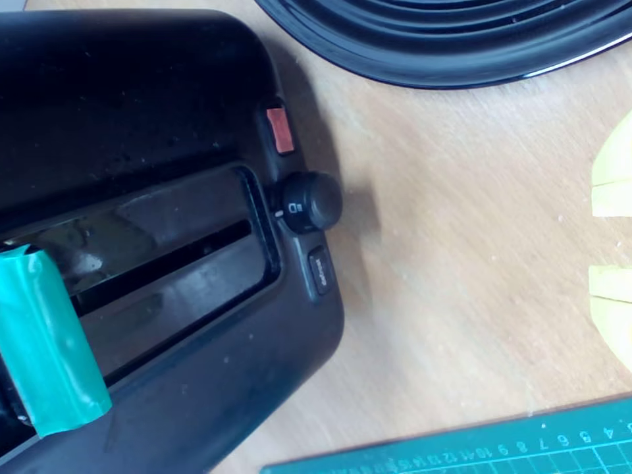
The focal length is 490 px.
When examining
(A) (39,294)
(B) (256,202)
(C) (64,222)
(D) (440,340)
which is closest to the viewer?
(A) (39,294)

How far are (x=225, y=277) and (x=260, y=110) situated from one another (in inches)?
3.97

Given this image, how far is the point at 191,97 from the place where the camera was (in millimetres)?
251

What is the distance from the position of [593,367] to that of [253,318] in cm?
20.1

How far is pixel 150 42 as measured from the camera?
243mm

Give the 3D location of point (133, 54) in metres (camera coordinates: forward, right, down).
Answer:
(0.234, -0.085, -0.085)

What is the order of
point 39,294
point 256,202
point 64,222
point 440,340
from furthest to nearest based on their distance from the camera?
point 440,340 > point 256,202 > point 64,222 > point 39,294

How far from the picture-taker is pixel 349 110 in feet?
1.075

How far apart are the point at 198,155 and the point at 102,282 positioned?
7.9 cm

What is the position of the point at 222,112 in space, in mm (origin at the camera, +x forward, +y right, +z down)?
(264, -50, -66)

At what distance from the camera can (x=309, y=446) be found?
0.461 metres

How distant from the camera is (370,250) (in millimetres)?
351

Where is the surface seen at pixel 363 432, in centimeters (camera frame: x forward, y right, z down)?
(41.2, 4.0, 16.6)

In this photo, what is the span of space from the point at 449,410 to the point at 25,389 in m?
0.282

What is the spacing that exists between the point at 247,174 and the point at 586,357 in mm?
224

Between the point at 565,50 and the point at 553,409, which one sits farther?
the point at 553,409

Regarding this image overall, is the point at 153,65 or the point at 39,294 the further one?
the point at 153,65

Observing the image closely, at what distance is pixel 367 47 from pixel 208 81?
9.4 centimetres

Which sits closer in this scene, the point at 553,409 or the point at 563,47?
the point at 563,47

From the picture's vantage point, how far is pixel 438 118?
0.965ft

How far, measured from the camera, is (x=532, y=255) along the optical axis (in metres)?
0.285

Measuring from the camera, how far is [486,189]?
0.289m

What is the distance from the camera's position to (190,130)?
0.247 m
